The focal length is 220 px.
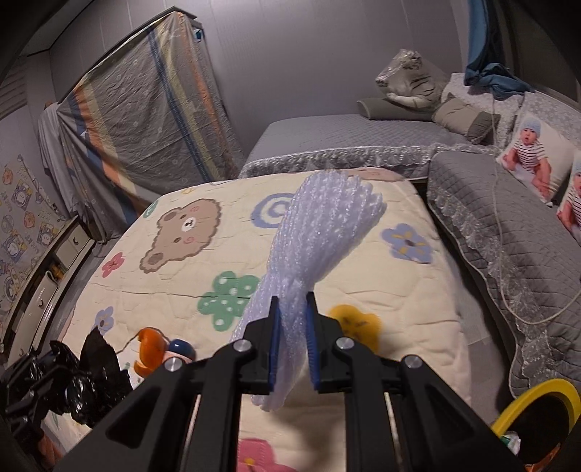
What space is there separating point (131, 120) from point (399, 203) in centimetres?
177.0

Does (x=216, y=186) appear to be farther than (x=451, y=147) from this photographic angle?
No

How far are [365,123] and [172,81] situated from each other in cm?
132.8

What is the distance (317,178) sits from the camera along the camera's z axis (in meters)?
0.14

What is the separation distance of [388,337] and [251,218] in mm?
311

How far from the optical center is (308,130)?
1293 millimetres

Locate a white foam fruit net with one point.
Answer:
(320,247)

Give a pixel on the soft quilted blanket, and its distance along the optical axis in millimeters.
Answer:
(418, 309), 211 millimeters

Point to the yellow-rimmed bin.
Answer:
(537, 410)

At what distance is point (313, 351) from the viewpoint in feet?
0.27

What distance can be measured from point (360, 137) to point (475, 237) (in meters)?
0.77

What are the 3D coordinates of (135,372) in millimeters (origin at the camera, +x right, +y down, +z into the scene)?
(-190, 154, 192)

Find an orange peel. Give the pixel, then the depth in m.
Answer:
[149, 349], 0.208 m

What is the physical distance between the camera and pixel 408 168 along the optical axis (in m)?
0.92

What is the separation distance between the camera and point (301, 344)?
0.347 ft

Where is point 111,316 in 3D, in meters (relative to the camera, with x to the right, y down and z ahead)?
(-0.329, 0.126, 0.297)

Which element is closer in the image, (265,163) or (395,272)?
(395,272)

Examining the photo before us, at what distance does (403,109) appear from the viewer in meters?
1.29

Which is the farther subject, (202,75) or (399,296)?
(202,75)

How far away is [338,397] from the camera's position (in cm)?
16.5

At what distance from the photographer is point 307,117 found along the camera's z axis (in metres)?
1.61
